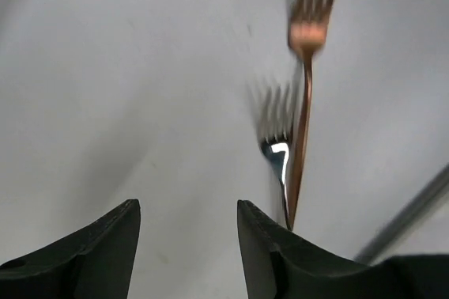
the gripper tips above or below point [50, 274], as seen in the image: above
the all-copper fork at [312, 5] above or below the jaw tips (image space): above
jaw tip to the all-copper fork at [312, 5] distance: 162 mm
